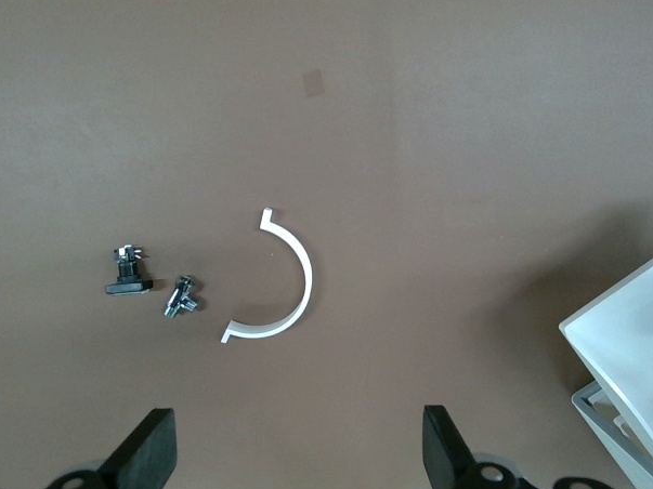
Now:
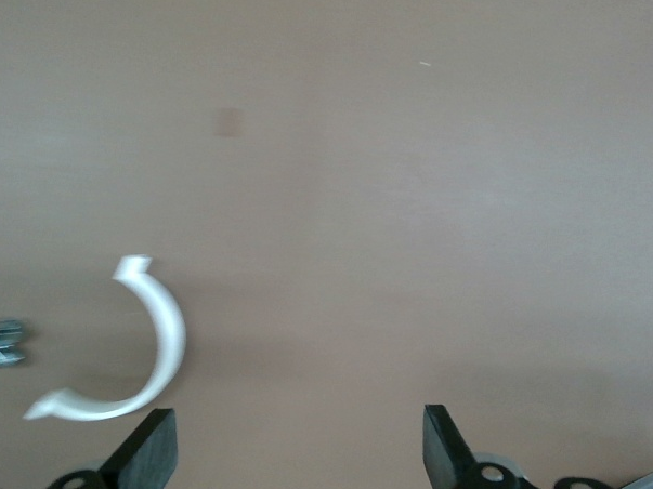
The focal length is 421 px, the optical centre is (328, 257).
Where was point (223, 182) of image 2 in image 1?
[320, 134]
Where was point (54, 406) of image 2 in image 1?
[231, 332]
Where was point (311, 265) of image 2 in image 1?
[404, 187]
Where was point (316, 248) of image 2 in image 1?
[406, 172]
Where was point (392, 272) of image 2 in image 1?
[472, 179]
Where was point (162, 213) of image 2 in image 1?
[277, 171]
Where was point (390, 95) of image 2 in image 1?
[446, 26]
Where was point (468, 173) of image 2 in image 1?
[525, 79]
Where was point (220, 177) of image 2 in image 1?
[317, 131]
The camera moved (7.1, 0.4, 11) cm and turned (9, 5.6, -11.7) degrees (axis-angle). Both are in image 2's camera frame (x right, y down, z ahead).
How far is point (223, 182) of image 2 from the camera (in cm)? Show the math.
Match in image 1: (320, 134)
Lens distortion: small
With the camera's turn undone = (320, 134) rotated by (-9, -5.6, 11.7) degrees = (298, 199)
Shift in x = 298 - 223 = 75 px
Pixels from centre = 298 - 328 = -30 px
Depth = (focal length * move right - pixels from centre * move ahead) / shift = (421 * 7.1 - (-30) * 11) / 75 = (2989.1 - (-330)) / 75 = 3319.1 / 75 = 44.3 cm
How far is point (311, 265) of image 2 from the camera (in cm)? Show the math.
Match in image 1: (404, 187)
Lens distortion: small
With the camera's turn undone = (404, 187) rotated by (-9, -5.6, 11.7) degrees = (367, 266)
Shift in x = 367 - 311 = 56 px
Pixels from centre = 367 - 328 = 39 px
Depth = (focal length * move right - pixels from centre * move ahead) / shift = (421 * 7.1 - 39 * 11) / 56 = (2989.1 - 429) / 56 = 2560.1 / 56 = 45.7 cm
